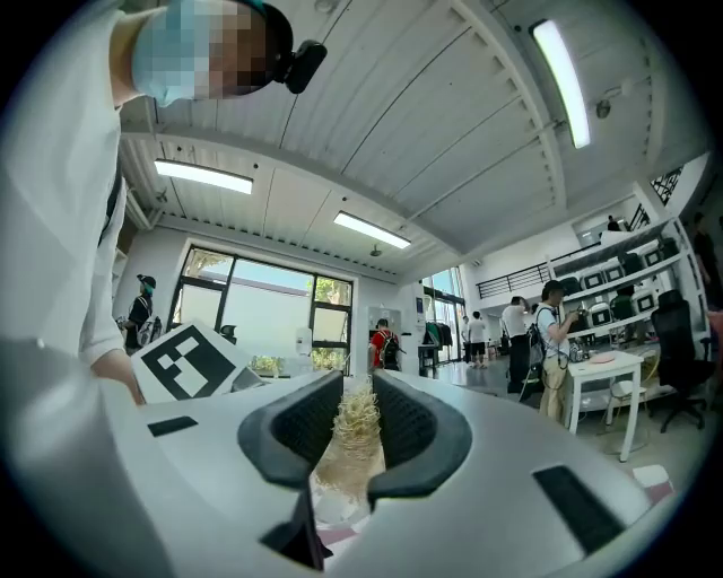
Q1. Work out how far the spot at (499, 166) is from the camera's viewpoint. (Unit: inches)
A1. 55.0 inches or so.

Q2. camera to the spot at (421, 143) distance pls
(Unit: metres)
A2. It's roughly 1.352 metres from the lens.

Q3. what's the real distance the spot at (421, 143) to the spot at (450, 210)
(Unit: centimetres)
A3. Somewhere around 115.1 centimetres.

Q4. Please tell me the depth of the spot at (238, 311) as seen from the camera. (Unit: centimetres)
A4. Looks like 278.2 centimetres.

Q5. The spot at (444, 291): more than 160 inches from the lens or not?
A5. yes

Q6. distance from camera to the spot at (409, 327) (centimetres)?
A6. Estimated at 435.9 centimetres.

